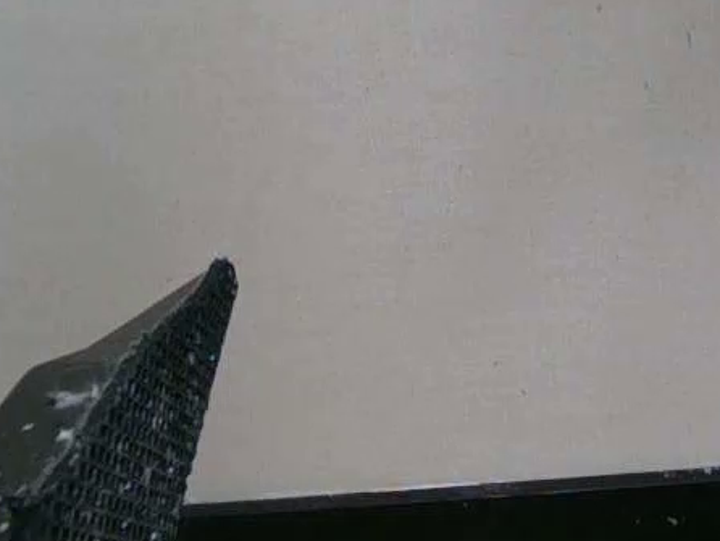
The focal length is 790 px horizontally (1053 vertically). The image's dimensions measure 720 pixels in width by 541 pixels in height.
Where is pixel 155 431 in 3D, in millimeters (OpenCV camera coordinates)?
(-26, 16, 111)

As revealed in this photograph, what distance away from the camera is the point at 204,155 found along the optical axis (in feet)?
1.79

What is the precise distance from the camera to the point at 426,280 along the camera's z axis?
1.831 feet

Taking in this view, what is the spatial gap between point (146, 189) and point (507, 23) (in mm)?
264

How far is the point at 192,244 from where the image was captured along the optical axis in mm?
581

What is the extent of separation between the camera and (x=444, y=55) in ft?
1.57

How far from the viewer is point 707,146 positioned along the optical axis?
466 millimetres

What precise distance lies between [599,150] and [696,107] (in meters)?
0.06

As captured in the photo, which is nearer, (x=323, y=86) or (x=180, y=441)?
(x=180, y=441)

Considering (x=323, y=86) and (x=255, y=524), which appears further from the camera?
(x=255, y=524)

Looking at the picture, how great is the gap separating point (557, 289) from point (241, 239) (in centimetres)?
22.3

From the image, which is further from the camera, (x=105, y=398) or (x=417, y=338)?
(x=417, y=338)

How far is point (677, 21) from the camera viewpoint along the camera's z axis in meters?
0.43

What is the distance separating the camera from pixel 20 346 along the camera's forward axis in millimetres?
652

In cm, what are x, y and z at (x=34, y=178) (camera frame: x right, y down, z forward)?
(-22.1, -4.9, 58.2)

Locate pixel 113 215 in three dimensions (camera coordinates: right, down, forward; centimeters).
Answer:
(-16.8, -3.0, 58.1)

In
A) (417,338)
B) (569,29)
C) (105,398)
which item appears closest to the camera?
(105,398)

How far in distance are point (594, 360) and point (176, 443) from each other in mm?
490

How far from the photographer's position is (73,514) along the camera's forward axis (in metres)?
0.09

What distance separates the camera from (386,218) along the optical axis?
0.54 meters

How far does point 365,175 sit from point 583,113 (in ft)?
0.48

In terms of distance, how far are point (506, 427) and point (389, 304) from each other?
0.12 meters

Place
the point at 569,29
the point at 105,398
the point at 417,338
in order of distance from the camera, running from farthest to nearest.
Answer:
the point at 417,338
the point at 569,29
the point at 105,398
